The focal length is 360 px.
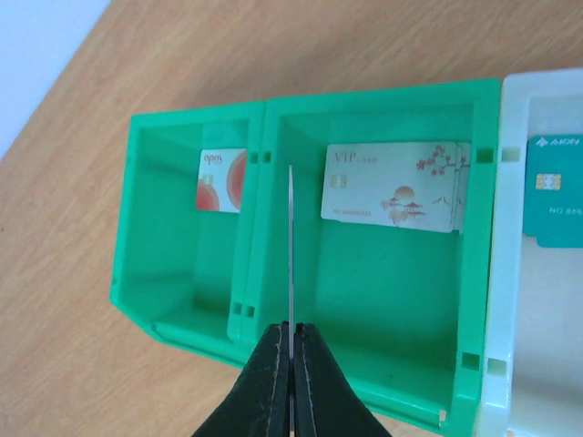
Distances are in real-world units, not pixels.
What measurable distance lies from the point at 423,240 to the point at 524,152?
0.319 feet

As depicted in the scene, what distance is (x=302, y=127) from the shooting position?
0.222 m

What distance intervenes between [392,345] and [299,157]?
14.0 centimetres

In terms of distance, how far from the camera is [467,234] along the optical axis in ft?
0.515

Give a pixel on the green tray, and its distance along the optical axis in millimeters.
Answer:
(255,228), 206 millimeters

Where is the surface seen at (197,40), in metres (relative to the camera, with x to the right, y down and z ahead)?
(-0.090, -0.173, 0.351)

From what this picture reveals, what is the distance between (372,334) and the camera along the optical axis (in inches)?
9.69

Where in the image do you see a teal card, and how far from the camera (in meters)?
(556, 205), 0.188 meters

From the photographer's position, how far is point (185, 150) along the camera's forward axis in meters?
0.305

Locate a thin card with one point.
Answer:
(289, 245)

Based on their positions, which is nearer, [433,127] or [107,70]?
[433,127]

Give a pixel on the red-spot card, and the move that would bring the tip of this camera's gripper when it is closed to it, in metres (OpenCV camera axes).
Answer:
(220, 180), offset (-0.059, -0.064, 0.212)

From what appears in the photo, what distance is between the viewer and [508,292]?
14.5 cm

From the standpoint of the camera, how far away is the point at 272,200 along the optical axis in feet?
0.672

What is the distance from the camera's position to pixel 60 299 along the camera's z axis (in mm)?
420

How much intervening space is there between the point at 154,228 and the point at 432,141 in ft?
0.698

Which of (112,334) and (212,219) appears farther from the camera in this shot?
(112,334)

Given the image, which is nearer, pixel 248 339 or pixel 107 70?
pixel 248 339

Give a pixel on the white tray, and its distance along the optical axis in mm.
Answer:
(506, 272), 146 mm

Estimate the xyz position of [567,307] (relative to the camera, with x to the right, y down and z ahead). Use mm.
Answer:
(155, 51, 197)

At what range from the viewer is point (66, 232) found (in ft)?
1.396

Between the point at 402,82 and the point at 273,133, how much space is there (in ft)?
0.368
